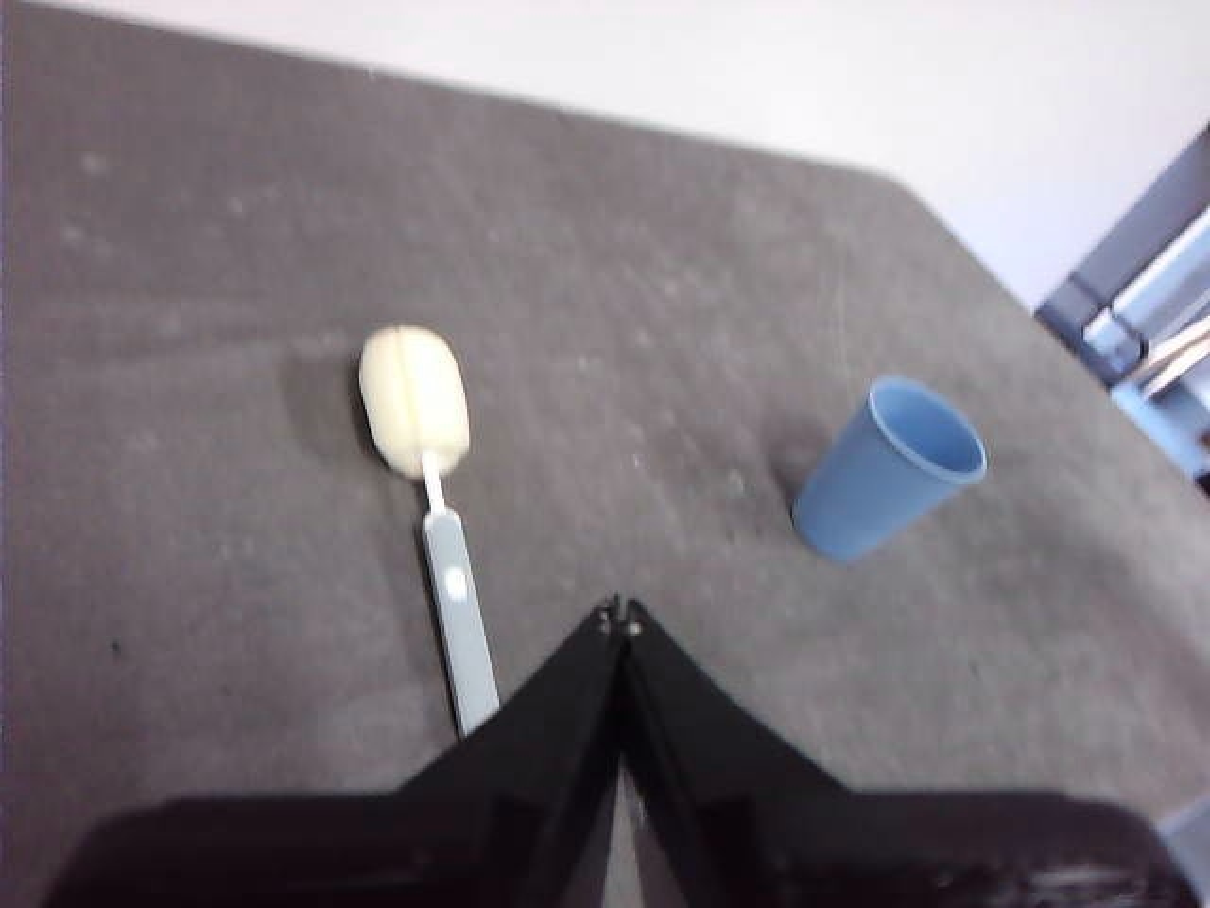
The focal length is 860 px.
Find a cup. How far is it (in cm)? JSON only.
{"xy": [904, 453], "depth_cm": 48.2}
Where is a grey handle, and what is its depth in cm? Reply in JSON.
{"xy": [467, 661], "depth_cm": 38.6}
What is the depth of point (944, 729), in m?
0.51
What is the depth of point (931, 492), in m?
0.49
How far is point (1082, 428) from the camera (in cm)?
87.7
